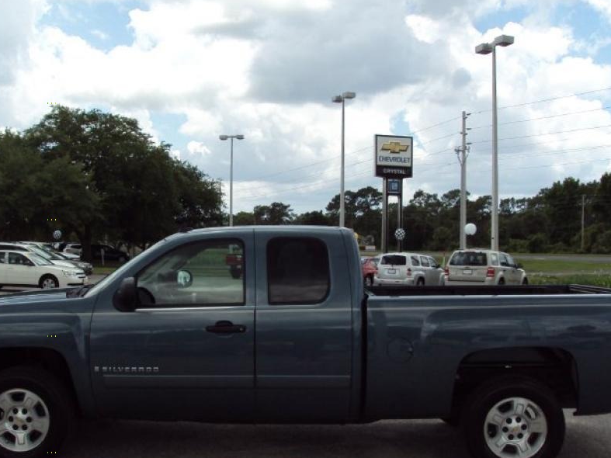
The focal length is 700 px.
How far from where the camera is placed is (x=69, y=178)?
39315 millimetres

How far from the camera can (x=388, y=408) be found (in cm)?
513

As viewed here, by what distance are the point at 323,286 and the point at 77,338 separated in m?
1.85

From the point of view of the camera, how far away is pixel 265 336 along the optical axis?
506 centimetres

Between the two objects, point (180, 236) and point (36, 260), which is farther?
point (36, 260)

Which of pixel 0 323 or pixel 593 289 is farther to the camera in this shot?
pixel 593 289

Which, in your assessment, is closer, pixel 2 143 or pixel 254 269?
pixel 254 269

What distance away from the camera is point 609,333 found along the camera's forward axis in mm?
5184

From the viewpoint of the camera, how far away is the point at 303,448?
5.85 meters

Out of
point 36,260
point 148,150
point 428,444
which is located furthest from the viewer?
point 148,150

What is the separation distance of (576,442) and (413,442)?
1.48 m

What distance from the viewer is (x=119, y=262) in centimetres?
5929

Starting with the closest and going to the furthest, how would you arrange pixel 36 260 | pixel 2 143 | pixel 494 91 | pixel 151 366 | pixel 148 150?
pixel 151 366
pixel 36 260
pixel 494 91
pixel 2 143
pixel 148 150

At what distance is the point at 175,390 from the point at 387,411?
1.56m

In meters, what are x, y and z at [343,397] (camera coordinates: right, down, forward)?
(0.28, 1.23, 5.09)

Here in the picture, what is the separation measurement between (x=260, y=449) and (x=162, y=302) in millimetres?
1564

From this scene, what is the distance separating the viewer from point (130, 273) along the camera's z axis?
5.24 m

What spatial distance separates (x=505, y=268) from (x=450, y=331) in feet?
71.1

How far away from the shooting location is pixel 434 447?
5949 millimetres

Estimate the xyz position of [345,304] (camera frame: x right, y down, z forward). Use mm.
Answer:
(289, 555, 5125)

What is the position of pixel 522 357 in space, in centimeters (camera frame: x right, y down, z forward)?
(164, 98, 533)

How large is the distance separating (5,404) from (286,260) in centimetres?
236

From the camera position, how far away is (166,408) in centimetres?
513
